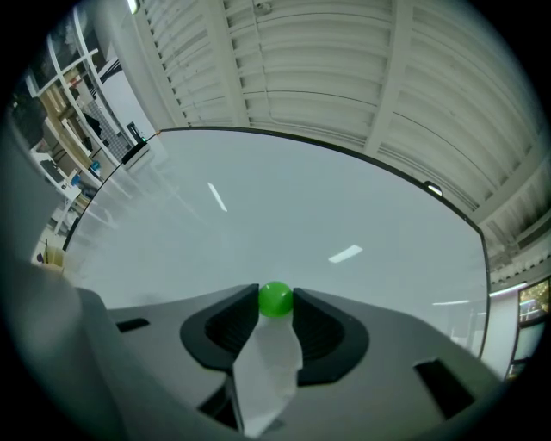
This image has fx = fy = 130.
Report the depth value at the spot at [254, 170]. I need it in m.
Depth: 0.197 metres.
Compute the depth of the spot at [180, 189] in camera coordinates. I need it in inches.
The camera is 7.5 inches from the spot at [180, 189].
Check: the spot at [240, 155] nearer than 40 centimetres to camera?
yes
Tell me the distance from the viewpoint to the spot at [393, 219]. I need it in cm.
The depth is 14.0 centimetres.
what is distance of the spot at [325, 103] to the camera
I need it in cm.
It's about 95.9 centimetres away.
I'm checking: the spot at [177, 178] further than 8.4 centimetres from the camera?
yes
